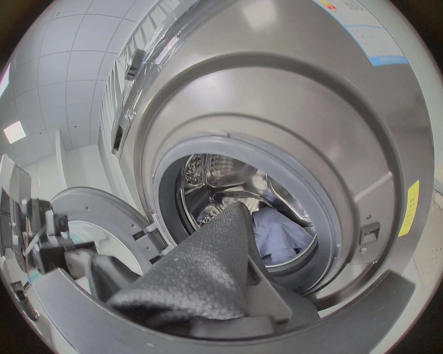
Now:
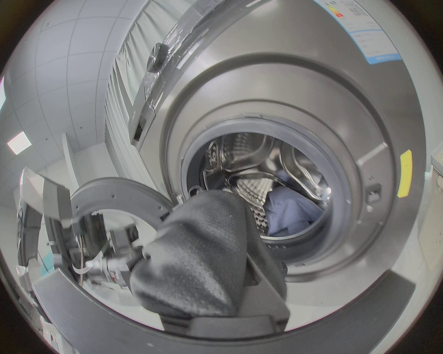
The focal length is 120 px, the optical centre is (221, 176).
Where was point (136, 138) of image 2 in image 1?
[115, 147]
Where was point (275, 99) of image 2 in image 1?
[252, 113]
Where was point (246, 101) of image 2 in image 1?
[217, 115]
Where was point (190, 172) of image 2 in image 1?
[163, 190]
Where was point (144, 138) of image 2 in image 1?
[122, 148]
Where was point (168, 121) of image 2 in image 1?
[140, 133]
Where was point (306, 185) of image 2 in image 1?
[293, 206]
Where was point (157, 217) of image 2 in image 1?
[130, 236]
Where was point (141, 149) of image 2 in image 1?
[120, 159]
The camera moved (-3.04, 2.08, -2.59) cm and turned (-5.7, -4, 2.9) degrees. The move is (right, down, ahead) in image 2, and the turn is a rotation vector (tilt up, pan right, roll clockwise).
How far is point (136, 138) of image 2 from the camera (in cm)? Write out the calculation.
In image 1: (115, 147)
Lens distortion: too large to triangulate
Estimated depth ≈ 30.9 cm
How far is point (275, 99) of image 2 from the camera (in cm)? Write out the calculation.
In image 1: (252, 113)
Lens distortion: too large to triangulate
Estimated depth ≈ 11.1 cm
